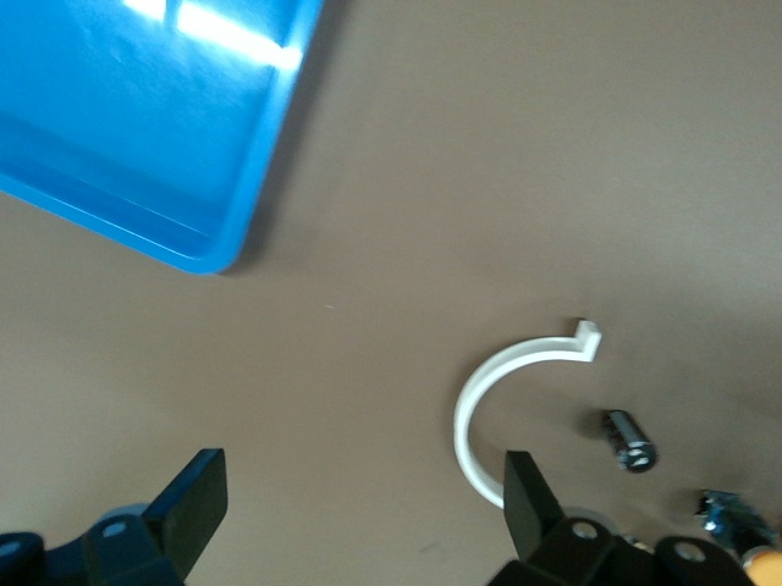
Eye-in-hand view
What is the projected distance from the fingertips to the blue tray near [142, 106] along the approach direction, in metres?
about 0.213 metres
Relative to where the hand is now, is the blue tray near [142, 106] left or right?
left
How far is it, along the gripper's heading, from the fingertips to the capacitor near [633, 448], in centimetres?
about 17.9 centimetres
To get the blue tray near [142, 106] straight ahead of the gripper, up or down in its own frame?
up
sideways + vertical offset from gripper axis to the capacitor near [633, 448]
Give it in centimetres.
18.6 centimetres to the right, 6.5 centimetres down
